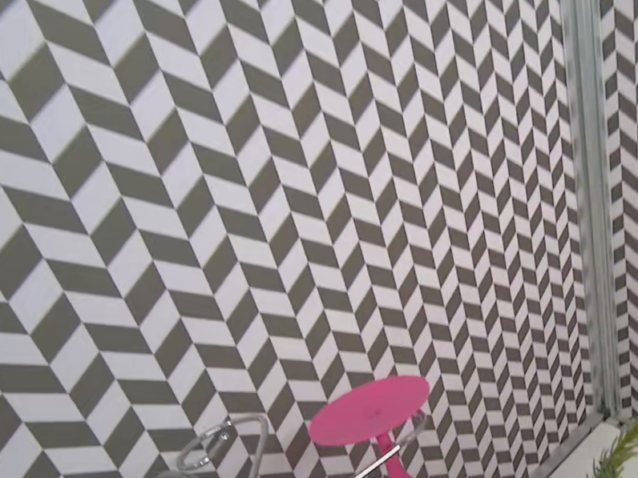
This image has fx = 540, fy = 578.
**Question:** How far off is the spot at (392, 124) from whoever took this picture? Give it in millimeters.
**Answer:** 502 millimeters

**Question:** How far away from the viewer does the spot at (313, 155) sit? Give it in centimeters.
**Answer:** 47.1 centimeters

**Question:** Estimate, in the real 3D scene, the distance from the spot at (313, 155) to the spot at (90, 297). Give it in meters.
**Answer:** 0.180 meters

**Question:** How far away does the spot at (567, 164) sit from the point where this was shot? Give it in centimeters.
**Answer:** 63.2 centimeters

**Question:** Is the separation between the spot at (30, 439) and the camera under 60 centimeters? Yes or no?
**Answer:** yes

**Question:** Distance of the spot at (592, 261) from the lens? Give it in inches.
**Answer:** 26.3 inches

